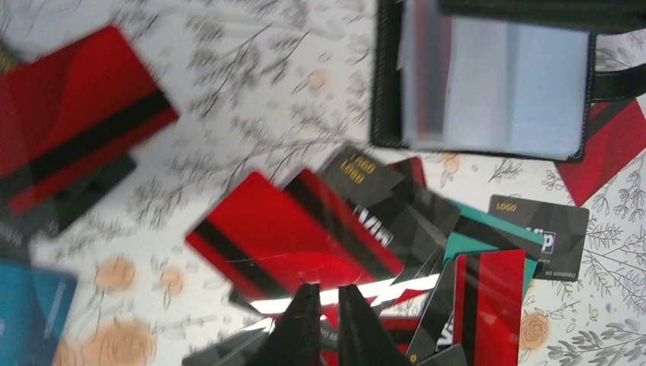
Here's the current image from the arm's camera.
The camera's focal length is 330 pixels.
So, is the black Vip card at (x=557, y=221) currently left of my fingers? Write 1 for yes and 0 for no.
0
Getting the black Vip card at (x=557, y=221) to the large red card at (x=270, y=245) means moving it which way on screen, right or left?
Left
If we drive the gripper forward 15 cm, do the fingertips stop short of the point where they'd be even with the large red card at (x=270, y=245)? Write 1 for yes and 0 for no.
0
Determine whether a 19 cm forward translation of the gripper moves the fingertips beyond the point level with the black Vip card at (x=557, y=221). Write 1 for yes and 0 for no.
1
